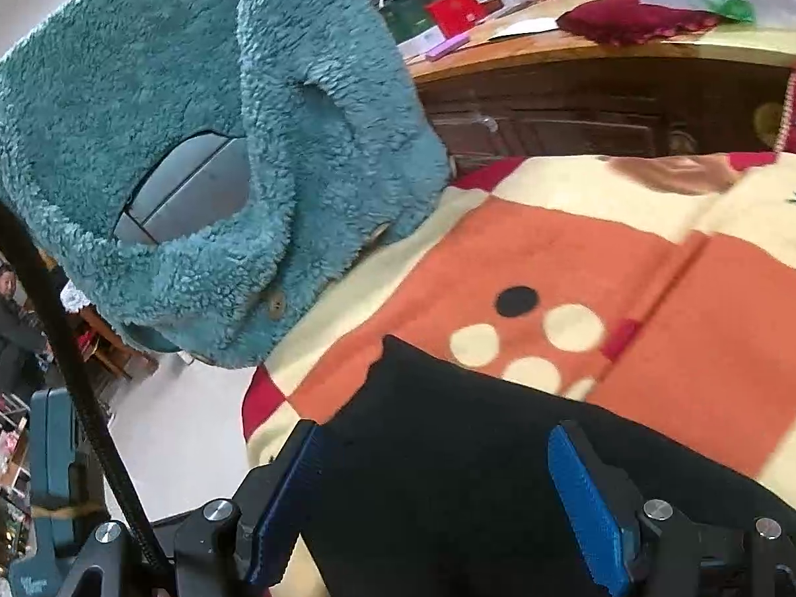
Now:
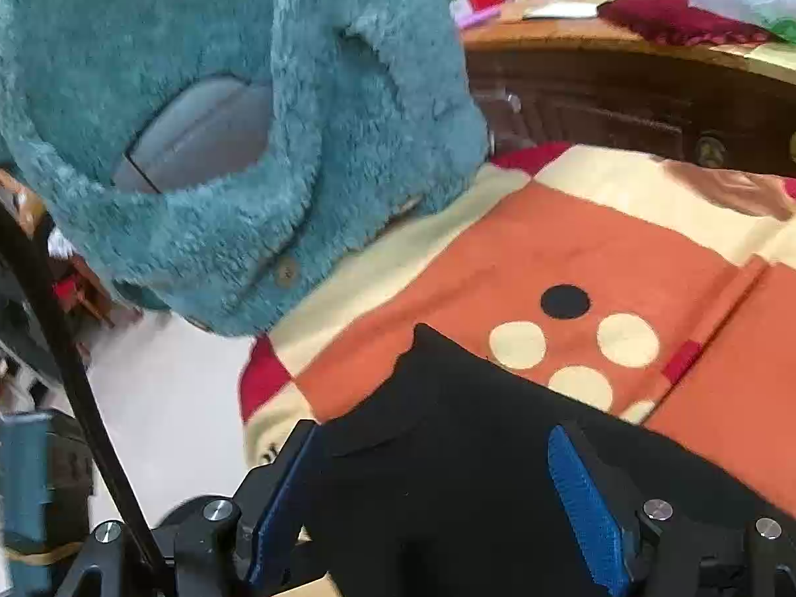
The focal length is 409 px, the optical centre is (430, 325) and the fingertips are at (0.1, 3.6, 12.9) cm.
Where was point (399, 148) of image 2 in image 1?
[362, 183]
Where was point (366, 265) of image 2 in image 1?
[345, 290]
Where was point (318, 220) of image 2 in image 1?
[298, 255]
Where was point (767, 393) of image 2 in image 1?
[707, 357]
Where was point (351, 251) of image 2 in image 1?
[331, 280]
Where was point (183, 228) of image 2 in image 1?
[180, 272]
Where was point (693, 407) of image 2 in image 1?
[634, 381]
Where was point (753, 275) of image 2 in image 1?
[691, 249]
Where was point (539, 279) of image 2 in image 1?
[494, 283]
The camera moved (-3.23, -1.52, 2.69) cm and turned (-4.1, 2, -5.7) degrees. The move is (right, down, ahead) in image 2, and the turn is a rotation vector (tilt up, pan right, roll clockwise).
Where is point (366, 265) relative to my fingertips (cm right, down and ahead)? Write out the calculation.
Same point in image 1: (345, 290)
Lens distortion: small
Without the rotation = (345, 290) rotated by (4.1, -2, 5.7) degrees = (335, 251)
Disparity in x = 335 - 366 = -31 px
Pixels from centre = 335 - 430 = -95 px
Depth = (focal length * move right - pixels from centre * move ahead) / disparity = (409 * (-3.23) - (-95) * 2.69) / (-31) = (-1321.07 - (-255.55)) / (-31) = -1065.52 / (-31) = 34.4 cm
Right of the camera ~ -5.5 cm
Down from the camera ~ -5.1 cm
Offset = (right, down, depth) - fingertips = (-5.5, -5.1, 34.4) - (0.1, 3.6, 12.9) = (-5.6, -8.7, 21.5) cm
Between the fingers? no
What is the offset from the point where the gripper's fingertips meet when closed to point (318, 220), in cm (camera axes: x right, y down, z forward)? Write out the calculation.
Same point in image 1: (298, 255)
Lens distortion: small
Without the rotation = (298, 255) rotated by (4.1, -2, 5.7) degrees = (289, 210)
Disparity in x = 289 - 318 = -29 px
Pixels from centre = 289 - 430 = -141 px
Depth = (focal length * move right - pixels from centre * move ahead) / disparity = (409 * (-3.23) - (-141) * 2.69) / (-29) = (-1321.07 - (-379.29)) / (-29) = -941.78 / (-29) = 32.5 cm
Right of the camera ~ -9.4 cm
Down from the camera ~ -8.7 cm
Offset = (right, down, depth) - fingertips = (-9.4, -8.7, 32.5) - (0.1, 3.6, 12.9) = (-9.5, -12.3, 19.6) cm
Between the fingers? no
